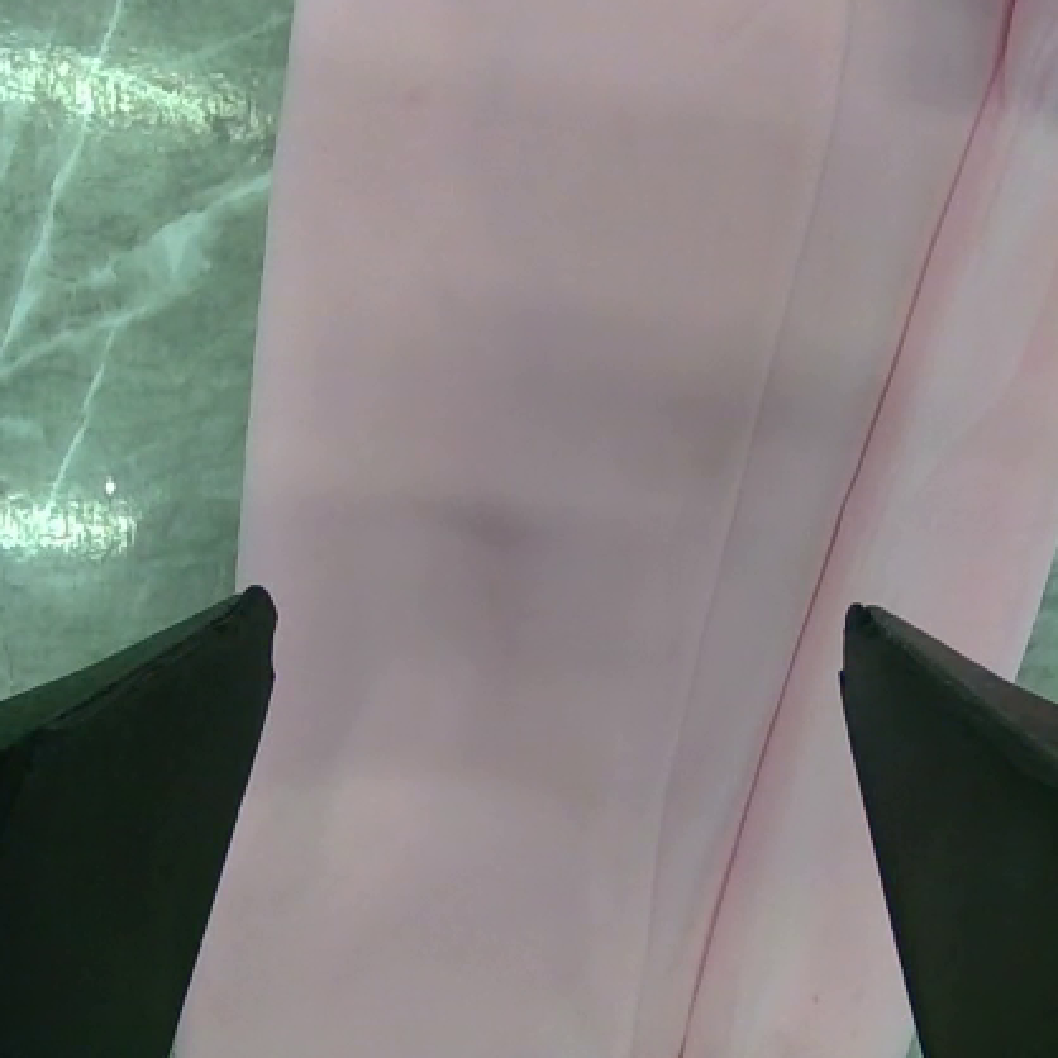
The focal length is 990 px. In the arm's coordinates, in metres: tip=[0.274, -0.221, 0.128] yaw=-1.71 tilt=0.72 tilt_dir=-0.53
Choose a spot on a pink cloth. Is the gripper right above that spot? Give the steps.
Pink cloth: at (712, 221)
Going straight down, the gripper lands at: (432, 479)
Gap right in the picture ≈ 0.075 m
Gap up in the picture ≈ 0.066 m
Picture right, in the arm's axes = (cos(yaw), sin(yaw)) = (cos(-1.71), sin(-1.71)) = (-0.139, -0.990)
Picture up, in the arm's axes = (-sin(yaw), cos(yaw)) = (0.990, -0.139)
Move = gap right · picture right + gap up · picture up = 0.075 · (-0.139, -0.990) + 0.066 · (0.990, -0.139) = (0.055, -0.083) m
Goal = tip + move = (0.274, -0.221) + (0.055, -0.083) = (0.329, -0.304) m
Length of the move = √(0.055² + (-0.083)²) = 0.100 m
Lined up (within 0.02 m)? 0.100 ≥ 0.02, so no
